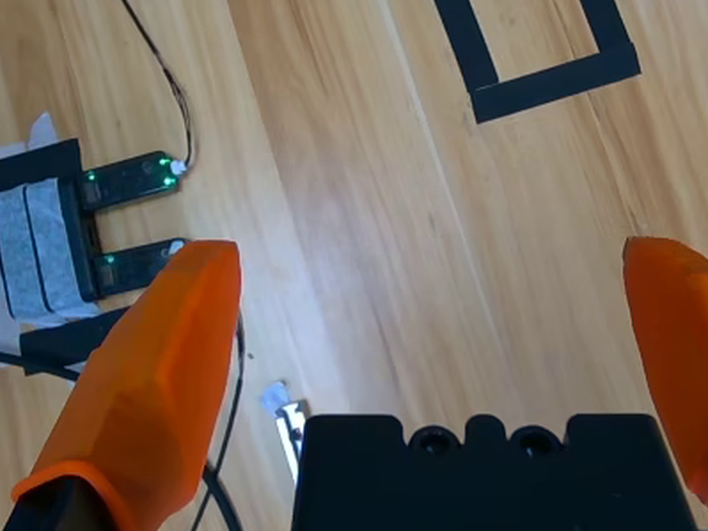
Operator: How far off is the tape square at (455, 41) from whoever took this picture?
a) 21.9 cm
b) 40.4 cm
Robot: b)
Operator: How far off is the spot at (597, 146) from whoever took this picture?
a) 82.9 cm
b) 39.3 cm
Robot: b)
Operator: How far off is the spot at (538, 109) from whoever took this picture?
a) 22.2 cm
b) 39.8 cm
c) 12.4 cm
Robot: b)
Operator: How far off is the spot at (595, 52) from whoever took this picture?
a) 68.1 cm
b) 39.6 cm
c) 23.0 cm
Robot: b)
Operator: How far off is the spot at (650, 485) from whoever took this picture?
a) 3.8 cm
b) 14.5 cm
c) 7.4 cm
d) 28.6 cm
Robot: c)
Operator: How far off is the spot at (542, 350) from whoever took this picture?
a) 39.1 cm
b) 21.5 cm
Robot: a)
